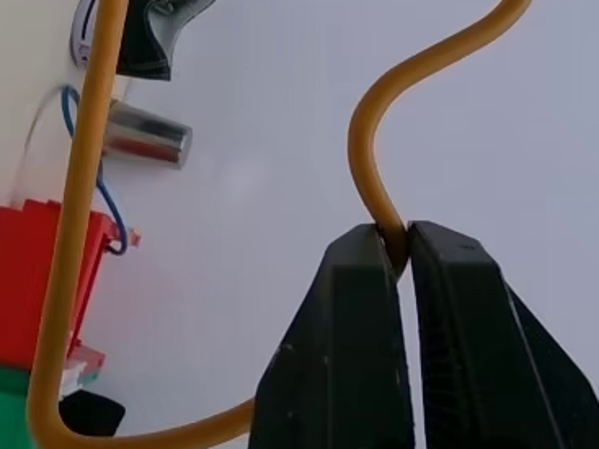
### is the spot at column 23, row 206 closer than 20cm to the camera
no

### Find the distance between the spot at column 43, row 102 and the camera. I need it in cm.
53.7cm

### Could you figure out which of the spot at column 165, row 147 and the spot at column 485, row 358 is farther away?
the spot at column 165, row 147

### Measure how far the spot at column 201, row 182 and the spot at column 485, row 358 are from each other. I need it in cm.
68.1cm

### What is the distance between the camera and the spot at column 162, row 57? I need it in cm.
56.9cm

### whats closer to the camera the spot at column 201, row 182 or the spot at column 44, row 394
the spot at column 44, row 394

